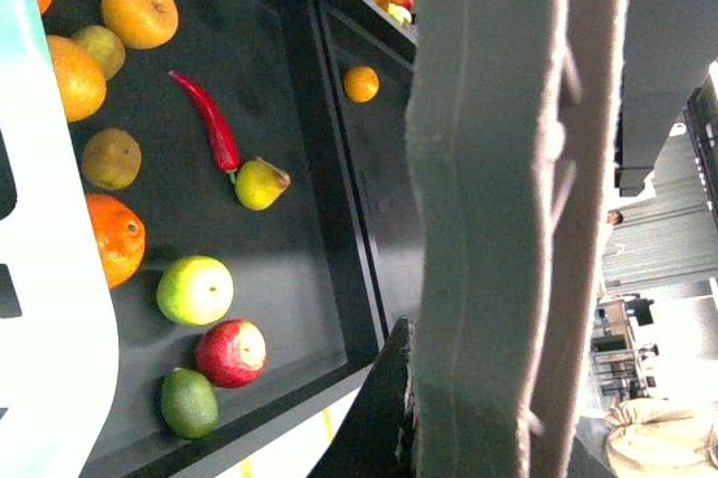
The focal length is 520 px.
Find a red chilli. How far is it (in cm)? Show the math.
Pixel: (223, 143)
Edges: (186, 77), (236, 170)
Apparent size = √((236 - 186)² + (170 - 77)²) = 106 px
True size ≈ 13.8 cm
Distance from the camera = focal length × true size / apparent size = 520 × 13.8 / 106 = 67.7 cm
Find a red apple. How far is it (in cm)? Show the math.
Pixel: (230, 353)
Edges: (195, 353), (265, 353)
Apparent size = 265 - 195 = 70 px
True size ≈ 7.9 cm
Distance from the camera = focal length × true size / apparent size = 520 × 7.9 / 70 = 58.7 cm
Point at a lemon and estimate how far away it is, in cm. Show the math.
Pixel: (260, 182)
Edges: (242, 202), (274, 166)
Apparent size = √((274 - 242)² + (202 - 166)²) = 48 px
True size ≈ 6.7 cm
Distance from the camera = focal length × true size / apparent size = 520 × 6.7 / 48 = 72.6 cm
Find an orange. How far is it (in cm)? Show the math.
Pixel: (119, 227)
Edges: (111, 197), (130, 276)
Apparent size = √((130 - 111)² + (276 - 197)²) = 81 px
True size ≈ 7.7 cm
Distance from the camera = focal length × true size / apparent size = 520 × 7.7 / 81 = 49.4 cm
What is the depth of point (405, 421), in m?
0.071
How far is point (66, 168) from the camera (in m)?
0.199
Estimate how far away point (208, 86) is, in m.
0.740
